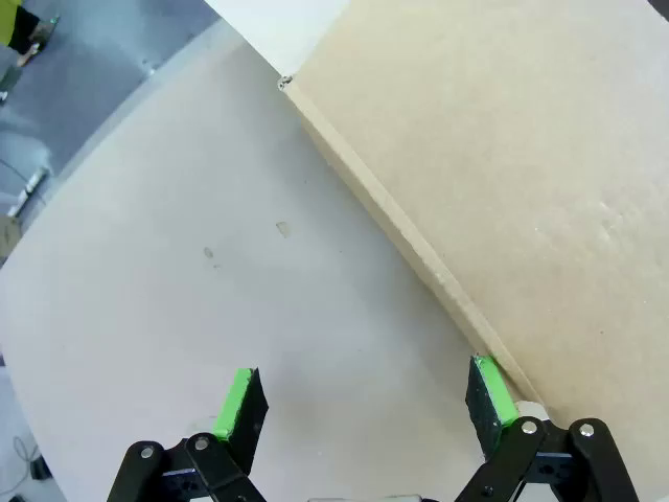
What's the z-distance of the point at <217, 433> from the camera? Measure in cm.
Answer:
9.9 cm, roughly.
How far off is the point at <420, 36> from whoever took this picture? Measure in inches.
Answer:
Around 4.7 in.
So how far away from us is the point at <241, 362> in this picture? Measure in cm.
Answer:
It's roughly 25.3 cm from the lens.
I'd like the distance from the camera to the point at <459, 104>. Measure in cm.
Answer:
I'd say 11.8 cm.
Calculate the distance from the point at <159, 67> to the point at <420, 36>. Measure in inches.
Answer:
Somewhere around 71.0 in.
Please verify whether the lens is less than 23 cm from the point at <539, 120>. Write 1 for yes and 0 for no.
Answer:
1
